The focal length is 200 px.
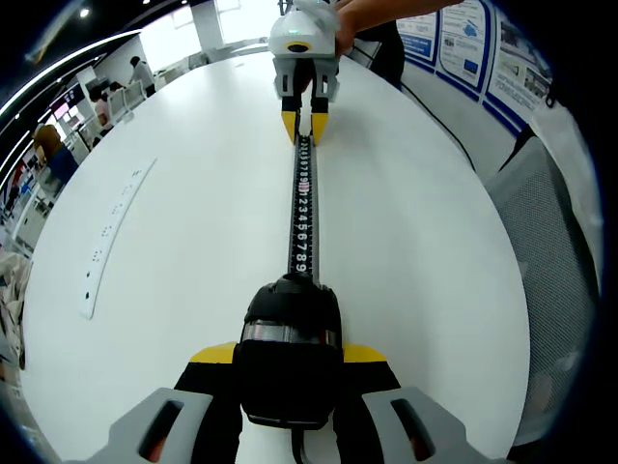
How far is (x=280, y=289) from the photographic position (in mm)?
85

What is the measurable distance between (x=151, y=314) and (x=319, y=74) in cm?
33.8

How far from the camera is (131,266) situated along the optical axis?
0.18m

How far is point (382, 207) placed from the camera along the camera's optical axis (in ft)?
0.67

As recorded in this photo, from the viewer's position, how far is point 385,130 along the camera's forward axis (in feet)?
0.95

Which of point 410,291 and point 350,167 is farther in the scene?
point 350,167

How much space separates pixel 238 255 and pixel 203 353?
0.11 m

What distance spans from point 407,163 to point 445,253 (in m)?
0.14

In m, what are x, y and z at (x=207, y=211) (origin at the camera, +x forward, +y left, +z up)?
(0.215, 0.101, 0.038)

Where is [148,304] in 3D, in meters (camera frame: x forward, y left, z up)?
(0.163, 0.150, -0.060)

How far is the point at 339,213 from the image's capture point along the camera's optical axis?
0.20m

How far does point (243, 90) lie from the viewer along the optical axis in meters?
0.44

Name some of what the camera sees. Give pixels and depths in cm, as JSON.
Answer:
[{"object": "black tape measure case", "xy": [291, 333], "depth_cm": 7.1}]

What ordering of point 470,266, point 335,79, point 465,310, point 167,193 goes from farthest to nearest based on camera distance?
point 167,193 > point 335,79 > point 470,266 > point 465,310

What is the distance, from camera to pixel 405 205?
8.08 inches

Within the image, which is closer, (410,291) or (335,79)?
(410,291)

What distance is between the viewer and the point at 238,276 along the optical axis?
17.5 centimetres

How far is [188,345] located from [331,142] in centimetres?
29.9
